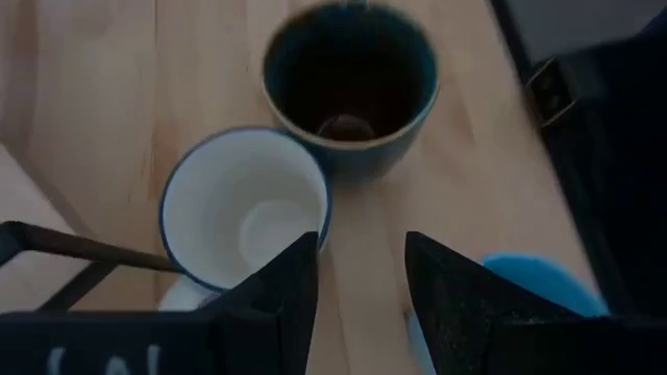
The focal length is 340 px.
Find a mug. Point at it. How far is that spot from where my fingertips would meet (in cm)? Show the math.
Where the fingertips would meet: at (367, 249), depth ≈ 11.0 cm
Mug: at (223, 183), depth ≈ 18.9 cm
Forward = object depth - fingertip depth = 18.9 - 11.0 = 7.9 cm
Right of the fingertips ≈ -7.3 cm
Down from the fingertips ≈ -2.3 cm
Straight-line distance = √(forward² + right² + down²) = √(7.9² + (-7.3)² + (-2.3)²) = 11.0 cm
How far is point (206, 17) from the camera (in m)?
0.34
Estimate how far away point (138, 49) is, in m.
0.32
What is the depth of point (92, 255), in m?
0.12
